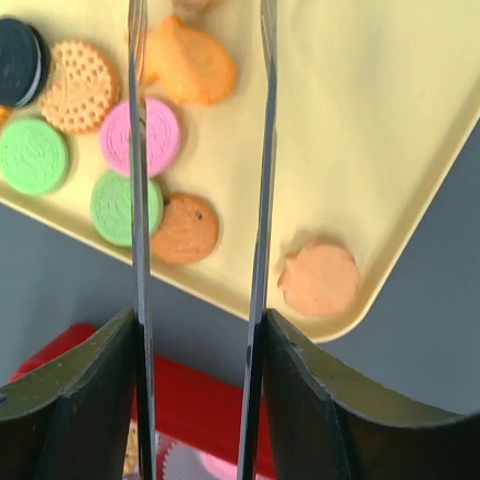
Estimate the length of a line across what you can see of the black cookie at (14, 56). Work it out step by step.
True span ~ 4.4 cm
Opposite edges: (14, 19), (14, 107)
Apparent span = 107 - 19 = 88 px
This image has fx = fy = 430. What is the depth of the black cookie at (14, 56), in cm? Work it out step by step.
Distance = focal length * true span / apparent span = 430 * 4.4 / 88 = 21.5 cm
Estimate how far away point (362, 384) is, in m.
0.084
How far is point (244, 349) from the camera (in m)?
0.263
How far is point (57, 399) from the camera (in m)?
0.073
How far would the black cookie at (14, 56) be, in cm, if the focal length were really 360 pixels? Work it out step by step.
Distance = focal length * true span / apparent span = 360 * 4.4 / 88 = 18.0 cm
